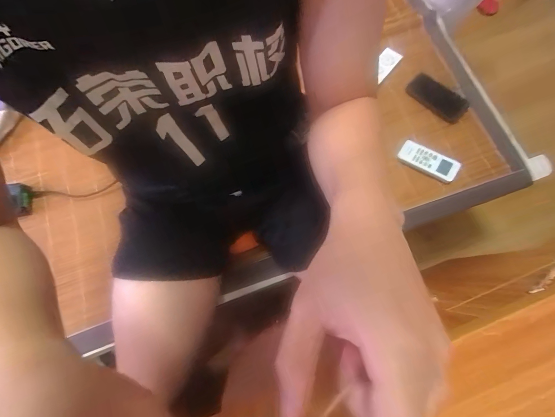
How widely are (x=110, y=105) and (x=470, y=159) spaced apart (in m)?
0.738

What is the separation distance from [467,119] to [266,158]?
1.750 ft

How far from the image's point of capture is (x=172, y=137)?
1.182ft

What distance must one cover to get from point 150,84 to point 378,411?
1.038ft

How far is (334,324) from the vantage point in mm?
143

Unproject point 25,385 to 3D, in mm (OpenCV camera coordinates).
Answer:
(-139, 98, 151)

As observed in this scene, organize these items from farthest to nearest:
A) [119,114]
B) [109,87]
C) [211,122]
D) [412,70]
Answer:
1. [412,70]
2. [211,122]
3. [119,114]
4. [109,87]

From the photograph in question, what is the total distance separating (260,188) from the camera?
0.458 metres

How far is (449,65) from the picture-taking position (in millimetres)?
733

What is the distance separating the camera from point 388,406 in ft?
0.370

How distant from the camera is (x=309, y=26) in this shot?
0.844 feet

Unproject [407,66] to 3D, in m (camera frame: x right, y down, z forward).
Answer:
(0.352, -0.385, 0.743)

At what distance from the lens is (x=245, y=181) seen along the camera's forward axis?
1.507 feet

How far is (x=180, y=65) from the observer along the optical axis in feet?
0.843

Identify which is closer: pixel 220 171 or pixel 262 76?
pixel 262 76

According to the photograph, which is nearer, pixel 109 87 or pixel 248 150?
pixel 109 87

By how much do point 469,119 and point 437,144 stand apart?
0.084 meters

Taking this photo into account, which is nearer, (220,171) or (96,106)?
(96,106)

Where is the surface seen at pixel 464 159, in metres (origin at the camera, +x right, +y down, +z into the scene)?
(0.456, -0.120, 0.667)

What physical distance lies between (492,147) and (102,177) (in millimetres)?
937

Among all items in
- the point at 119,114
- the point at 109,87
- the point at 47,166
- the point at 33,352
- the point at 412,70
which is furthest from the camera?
the point at 412,70

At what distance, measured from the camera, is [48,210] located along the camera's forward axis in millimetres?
617

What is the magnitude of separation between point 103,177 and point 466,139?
35.72 inches
